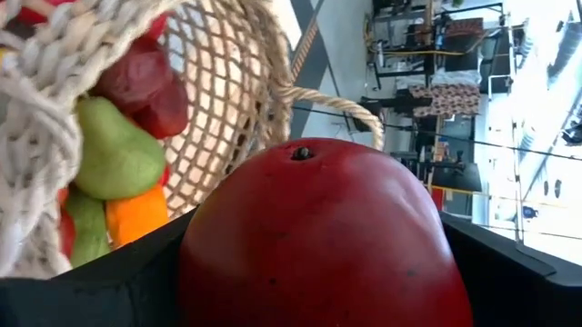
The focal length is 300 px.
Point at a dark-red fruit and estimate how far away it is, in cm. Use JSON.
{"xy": [316, 250], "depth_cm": 6.2}
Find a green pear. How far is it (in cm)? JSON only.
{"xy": [124, 160], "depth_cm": 27.0}
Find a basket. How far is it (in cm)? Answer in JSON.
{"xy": [225, 44], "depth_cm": 36.7}
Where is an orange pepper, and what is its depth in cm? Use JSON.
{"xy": [136, 214], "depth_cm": 29.0}
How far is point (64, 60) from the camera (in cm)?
13.5
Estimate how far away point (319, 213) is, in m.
0.07
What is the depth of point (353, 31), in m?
3.61
